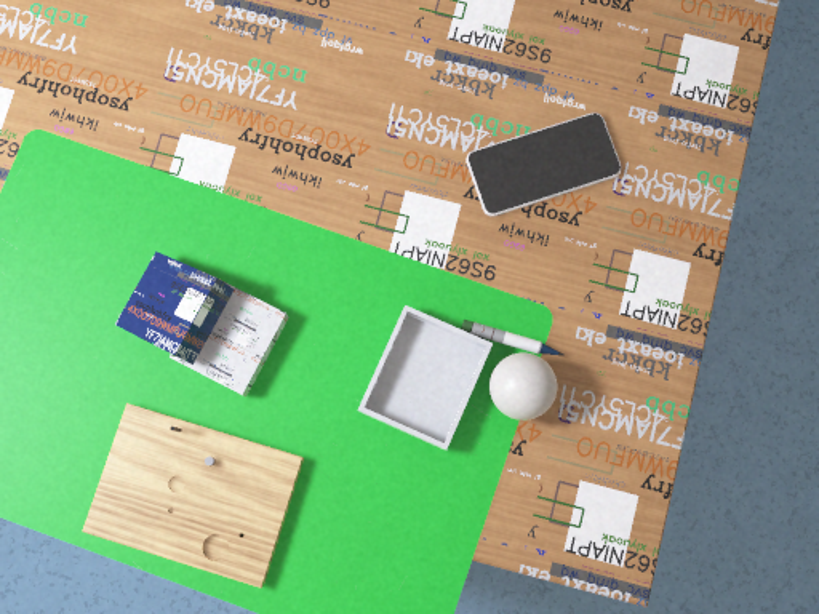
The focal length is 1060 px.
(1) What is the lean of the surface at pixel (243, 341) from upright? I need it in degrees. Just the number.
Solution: 90
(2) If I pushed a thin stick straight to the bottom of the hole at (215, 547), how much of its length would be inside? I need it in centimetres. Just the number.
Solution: 0.6
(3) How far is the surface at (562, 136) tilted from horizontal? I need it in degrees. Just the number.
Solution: 0
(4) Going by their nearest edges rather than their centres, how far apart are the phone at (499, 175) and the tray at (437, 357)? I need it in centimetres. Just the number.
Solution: 12.6
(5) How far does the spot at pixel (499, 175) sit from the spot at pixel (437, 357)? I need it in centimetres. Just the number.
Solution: 20.4
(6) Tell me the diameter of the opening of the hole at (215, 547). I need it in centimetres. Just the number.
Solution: 2.6
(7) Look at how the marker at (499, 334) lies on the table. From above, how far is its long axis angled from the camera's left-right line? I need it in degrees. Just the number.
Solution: 17
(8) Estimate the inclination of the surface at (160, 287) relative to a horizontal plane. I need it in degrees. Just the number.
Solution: 28
